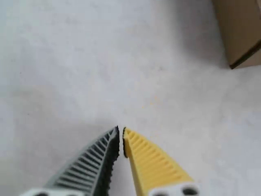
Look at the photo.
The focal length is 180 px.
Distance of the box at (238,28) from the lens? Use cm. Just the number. 14.6
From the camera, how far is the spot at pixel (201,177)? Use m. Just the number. 0.164
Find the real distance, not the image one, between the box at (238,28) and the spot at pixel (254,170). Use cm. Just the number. 12.2
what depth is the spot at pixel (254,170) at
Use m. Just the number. 0.161
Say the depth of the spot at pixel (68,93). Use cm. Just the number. 18.8
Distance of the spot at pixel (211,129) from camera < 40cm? Yes
